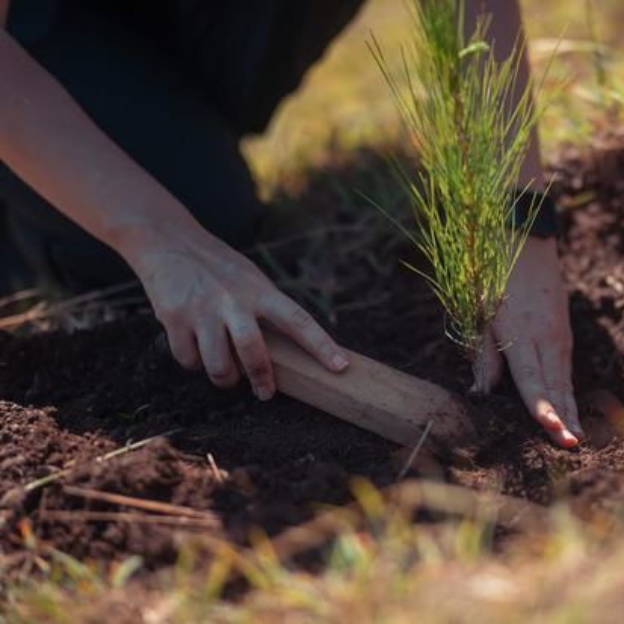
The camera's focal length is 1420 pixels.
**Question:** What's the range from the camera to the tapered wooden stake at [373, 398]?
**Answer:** 1045 millimeters.

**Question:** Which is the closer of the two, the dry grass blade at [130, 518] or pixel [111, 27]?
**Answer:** The dry grass blade at [130, 518].

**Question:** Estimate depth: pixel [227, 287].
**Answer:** 1042 millimeters.

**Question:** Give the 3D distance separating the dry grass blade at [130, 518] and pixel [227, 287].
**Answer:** 194 millimeters.

